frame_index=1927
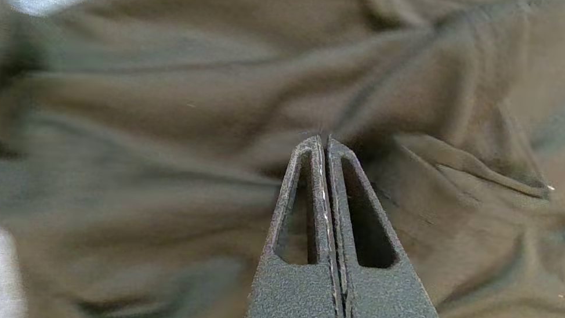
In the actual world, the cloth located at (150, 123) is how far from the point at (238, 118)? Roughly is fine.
3 cm
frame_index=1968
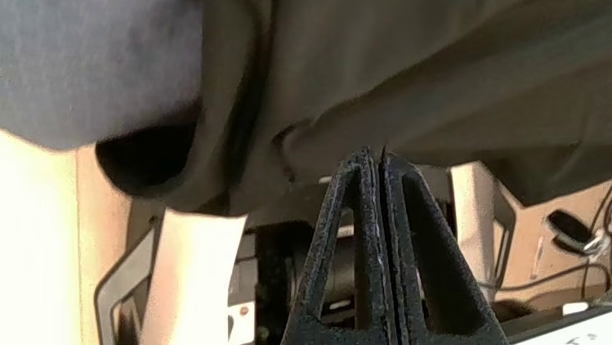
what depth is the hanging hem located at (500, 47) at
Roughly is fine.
21 cm
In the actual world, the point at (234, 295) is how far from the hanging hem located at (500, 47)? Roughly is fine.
48 cm
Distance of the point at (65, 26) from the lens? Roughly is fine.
17 cm
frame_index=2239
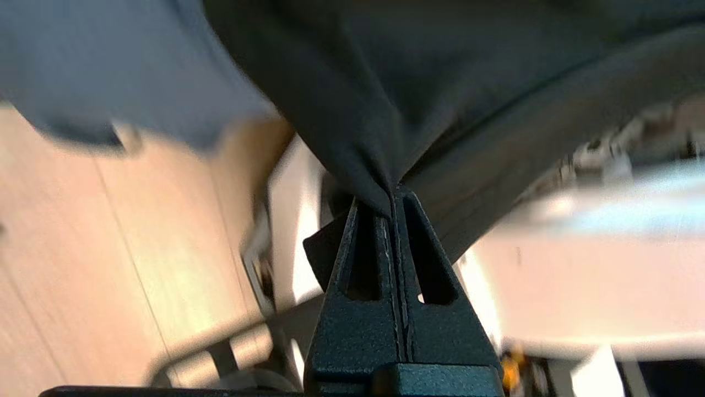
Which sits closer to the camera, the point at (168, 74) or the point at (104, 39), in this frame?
the point at (104, 39)
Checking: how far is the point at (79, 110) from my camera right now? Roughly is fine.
24 cm
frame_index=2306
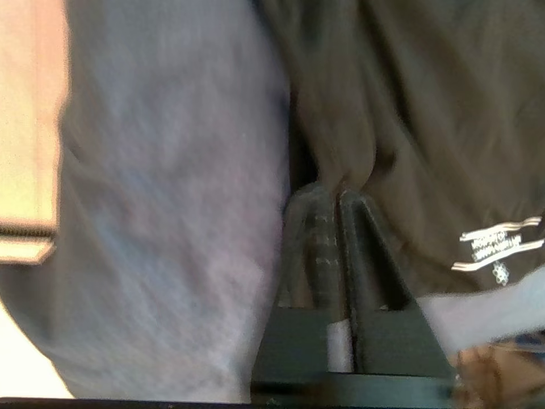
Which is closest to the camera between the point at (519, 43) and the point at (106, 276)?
the point at (106, 276)
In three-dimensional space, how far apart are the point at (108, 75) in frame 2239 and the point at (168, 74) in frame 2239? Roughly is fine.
3 cm
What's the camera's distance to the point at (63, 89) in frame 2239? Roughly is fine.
22 cm
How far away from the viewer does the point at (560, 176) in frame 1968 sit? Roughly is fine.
30 cm
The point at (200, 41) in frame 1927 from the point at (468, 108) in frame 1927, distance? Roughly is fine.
11 cm
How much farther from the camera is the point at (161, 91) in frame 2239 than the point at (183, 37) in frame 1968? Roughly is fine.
6 cm
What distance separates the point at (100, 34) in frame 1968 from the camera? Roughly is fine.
17 cm
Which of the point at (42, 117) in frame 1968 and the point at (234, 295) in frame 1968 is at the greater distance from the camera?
the point at (234, 295) in frame 1968
